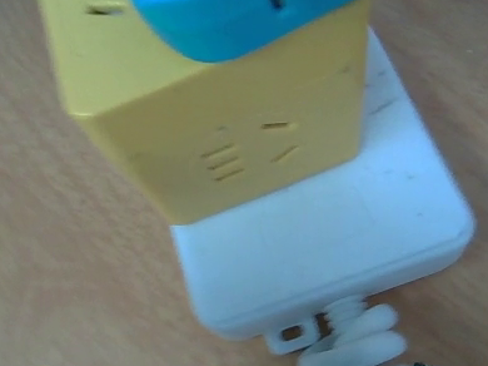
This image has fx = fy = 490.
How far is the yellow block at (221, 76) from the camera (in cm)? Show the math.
Real span ≈ 6.1 cm
Opposite edges: (55, 68), (363, 84)
Apparent span = sqrt((363 - 55)^2 + (84 - 68)^2) = 308 px
Distance = focal length * real span / apparent span = 490 * 6.1 / 308 = 9.7 cm
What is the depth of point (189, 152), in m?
0.106
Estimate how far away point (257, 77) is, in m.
0.090
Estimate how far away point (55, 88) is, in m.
0.209
